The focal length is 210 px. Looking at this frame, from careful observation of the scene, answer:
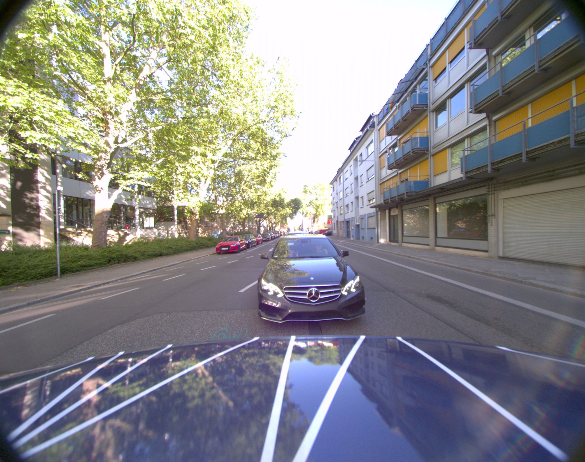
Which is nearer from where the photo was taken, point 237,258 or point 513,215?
point 513,215

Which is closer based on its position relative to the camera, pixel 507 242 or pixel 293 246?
pixel 293 246

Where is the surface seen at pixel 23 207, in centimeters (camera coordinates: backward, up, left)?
(-1271, 159, 1669)

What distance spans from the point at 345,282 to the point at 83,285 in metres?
9.15

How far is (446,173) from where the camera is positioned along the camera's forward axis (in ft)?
38.9

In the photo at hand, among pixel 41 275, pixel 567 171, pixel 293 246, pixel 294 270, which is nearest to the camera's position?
pixel 294 270

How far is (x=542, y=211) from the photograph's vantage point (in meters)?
7.33

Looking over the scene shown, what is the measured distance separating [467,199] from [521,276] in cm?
520

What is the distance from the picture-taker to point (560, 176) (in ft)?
22.2

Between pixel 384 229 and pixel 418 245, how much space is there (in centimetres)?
621

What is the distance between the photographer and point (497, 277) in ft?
22.0

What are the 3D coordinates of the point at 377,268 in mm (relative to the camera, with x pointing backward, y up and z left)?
(-9036, -1551, -3687)

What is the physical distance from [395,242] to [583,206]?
12.1 m

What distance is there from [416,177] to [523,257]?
22.7 feet

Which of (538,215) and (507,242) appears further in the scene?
(507,242)

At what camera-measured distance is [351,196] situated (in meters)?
32.1

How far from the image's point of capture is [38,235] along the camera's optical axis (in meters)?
13.4

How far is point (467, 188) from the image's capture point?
33.4ft

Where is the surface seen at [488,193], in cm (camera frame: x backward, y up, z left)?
(-915, 175, -868)

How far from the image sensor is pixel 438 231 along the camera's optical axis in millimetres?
12805

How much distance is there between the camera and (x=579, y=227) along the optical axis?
6.34 m

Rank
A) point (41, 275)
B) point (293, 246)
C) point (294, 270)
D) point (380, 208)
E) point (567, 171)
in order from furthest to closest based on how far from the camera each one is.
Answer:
point (380, 208) > point (41, 275) > point (567, 171) > point (293, 246) > point (294, 270)

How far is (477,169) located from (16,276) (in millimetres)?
16596
